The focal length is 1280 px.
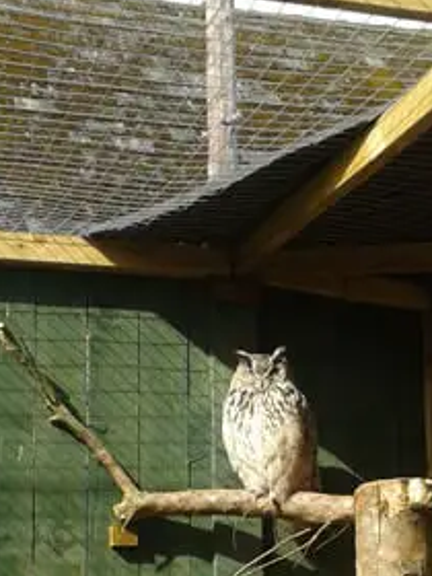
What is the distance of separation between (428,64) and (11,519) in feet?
4.95

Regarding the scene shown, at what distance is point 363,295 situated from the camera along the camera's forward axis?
3.57 meters

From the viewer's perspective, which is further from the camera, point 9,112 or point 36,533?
point 36,533

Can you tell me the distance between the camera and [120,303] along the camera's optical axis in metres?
3.40

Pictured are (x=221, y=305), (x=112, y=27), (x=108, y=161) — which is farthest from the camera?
(x=221, y=305)

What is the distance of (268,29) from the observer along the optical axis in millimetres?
2400

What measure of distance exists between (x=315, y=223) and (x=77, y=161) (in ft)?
1.91

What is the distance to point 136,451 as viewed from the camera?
331cm

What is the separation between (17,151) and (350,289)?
44.3 inches

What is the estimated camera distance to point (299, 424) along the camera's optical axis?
10.3 feet

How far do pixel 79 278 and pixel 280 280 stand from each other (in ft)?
1.77

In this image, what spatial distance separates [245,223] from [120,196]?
1.08 feet

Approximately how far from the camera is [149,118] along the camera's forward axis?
2.67 m

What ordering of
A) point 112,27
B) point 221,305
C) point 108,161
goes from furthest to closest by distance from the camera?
point 221,305, point 108,161, point 112,27

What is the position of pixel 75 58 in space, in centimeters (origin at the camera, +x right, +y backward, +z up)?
(-26, -245, 42)

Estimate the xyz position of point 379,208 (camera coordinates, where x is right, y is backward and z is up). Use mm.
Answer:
(372, -2958, 178)

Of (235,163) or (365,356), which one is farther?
(365,356)

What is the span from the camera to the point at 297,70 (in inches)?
98.3

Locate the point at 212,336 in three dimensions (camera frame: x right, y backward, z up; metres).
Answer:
(-0.01, -3.45, -0.13)

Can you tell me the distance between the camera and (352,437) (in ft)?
11.6

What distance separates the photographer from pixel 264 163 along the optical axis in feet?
8.73

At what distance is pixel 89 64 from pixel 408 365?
5.11ft

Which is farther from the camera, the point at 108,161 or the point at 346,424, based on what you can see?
the point at 346,424
